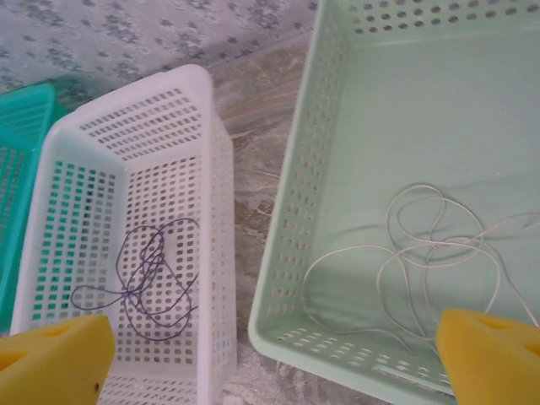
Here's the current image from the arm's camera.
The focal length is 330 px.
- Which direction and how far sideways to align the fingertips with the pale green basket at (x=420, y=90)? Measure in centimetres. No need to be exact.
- Looks like 15 cm right.
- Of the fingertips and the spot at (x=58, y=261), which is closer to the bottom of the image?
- The fingertips are closer to the bottom edge than the spot at (x=58, y=261).
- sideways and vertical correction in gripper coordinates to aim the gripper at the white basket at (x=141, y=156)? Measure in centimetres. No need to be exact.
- The gripper should go 18 cm left and 7 cm down.
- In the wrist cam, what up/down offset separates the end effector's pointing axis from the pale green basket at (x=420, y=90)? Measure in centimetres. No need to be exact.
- Roughly 3 cm up.
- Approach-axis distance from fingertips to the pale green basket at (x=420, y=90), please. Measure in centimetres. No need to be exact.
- That'd be 27 cm.
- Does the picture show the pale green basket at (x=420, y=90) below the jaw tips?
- No.
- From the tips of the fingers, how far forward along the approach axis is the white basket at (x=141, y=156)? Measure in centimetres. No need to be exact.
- The white basket at (x=141, y=156): 38 cm.
